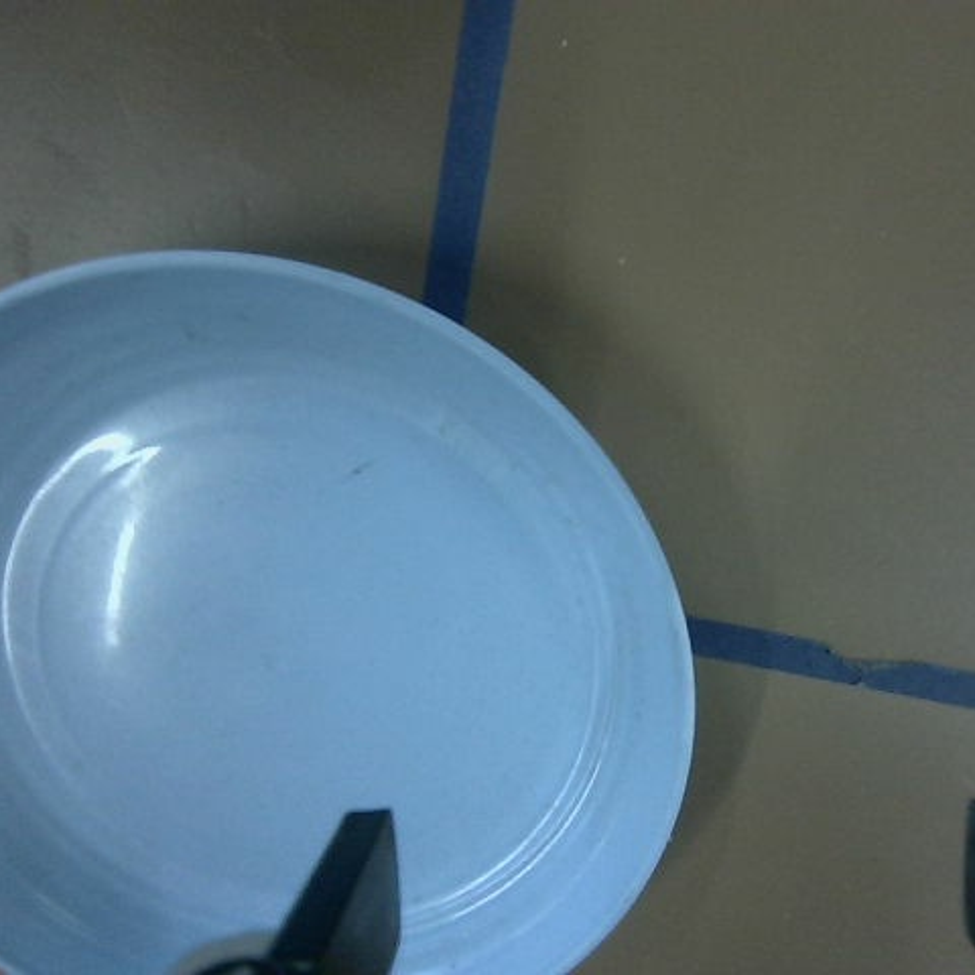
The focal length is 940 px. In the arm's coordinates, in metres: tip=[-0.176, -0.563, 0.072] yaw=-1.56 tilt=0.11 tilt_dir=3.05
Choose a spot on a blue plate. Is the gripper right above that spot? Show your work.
Blue plate: at (301, 567)
Going straight down, the gripper lands at: (661, 695)
Offset right in the image ~ -0.084 m
Offset up in the image ~ 0.026 m
Image right, in the arm's axes = (cos(yaw), sin(yaw)) = (cos(-1.56), sin(-1.56)) = (0.011, -1.000)
Image up, in the arm's axes = (-sin(yaw), cos(yaw)) = (1.000, 0.011)
Move = offset right * image right + offset up * image up = -0.084 * (0.011, -1.000) + 0.026 * (1.000, 0.011) = (0.025, 0.084) m
Target = tip + move = (-0.176, -0.563) + (0.025, 0.084) = (-0.151, -0.479) m
Length of the move = sqrt(0.025**2 + 0.084**2) = 0.088 m
Lined up (within 0.02 m)? 0.088 >= 0.02, so no
